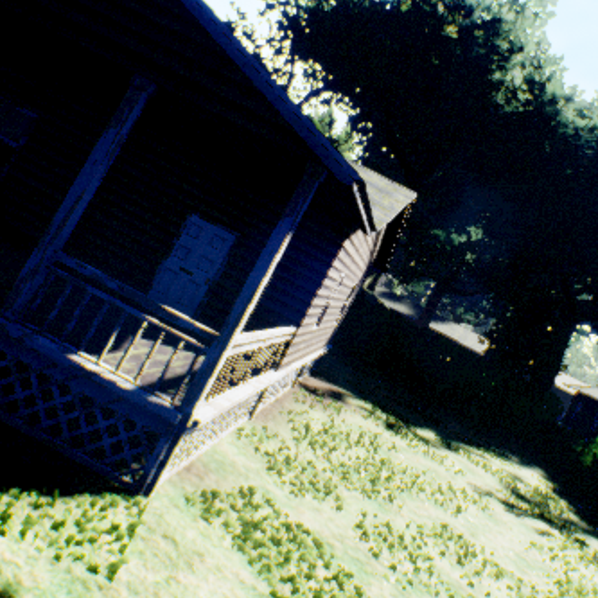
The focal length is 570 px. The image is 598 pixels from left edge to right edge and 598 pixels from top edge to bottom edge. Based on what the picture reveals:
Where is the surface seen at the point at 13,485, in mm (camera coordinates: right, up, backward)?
(-2775, -1821, -6610)

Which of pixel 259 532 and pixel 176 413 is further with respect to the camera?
pixel 259 532

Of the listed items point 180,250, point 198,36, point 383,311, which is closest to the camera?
point 198,36

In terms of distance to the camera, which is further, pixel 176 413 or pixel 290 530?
pixel 290 530

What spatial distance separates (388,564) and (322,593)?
1.96 metres

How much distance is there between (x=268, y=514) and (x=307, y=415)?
653 centimetres

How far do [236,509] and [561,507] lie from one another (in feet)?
48.6

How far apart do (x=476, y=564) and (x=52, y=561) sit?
23.9 feet

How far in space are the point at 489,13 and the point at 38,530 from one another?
156 feet

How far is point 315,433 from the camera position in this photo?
44.3ft

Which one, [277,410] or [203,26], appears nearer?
[203,26]

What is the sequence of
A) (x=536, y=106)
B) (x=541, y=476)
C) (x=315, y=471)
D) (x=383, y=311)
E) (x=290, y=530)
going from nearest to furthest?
(x=290, y=530), (x=315, y=471), (x=541, y=476), (x=383, y=311), (x=536, y=106)

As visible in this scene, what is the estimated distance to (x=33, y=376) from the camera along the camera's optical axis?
25.6 feet

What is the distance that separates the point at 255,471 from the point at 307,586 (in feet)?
9.39

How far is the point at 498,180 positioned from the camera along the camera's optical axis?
37084 mm

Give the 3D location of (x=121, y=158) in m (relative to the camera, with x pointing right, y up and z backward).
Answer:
(-3.68, 3.07, -12.93)

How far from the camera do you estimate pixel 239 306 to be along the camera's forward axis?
7.29 metres

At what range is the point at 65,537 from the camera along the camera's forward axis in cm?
615

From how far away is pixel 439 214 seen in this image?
45831 millimetres

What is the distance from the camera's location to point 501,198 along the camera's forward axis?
3710 centimetres

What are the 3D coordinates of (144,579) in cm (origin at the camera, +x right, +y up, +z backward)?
(-137, -259, -604)

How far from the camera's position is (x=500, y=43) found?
1648 inches

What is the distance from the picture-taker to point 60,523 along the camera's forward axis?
6200 millimetres
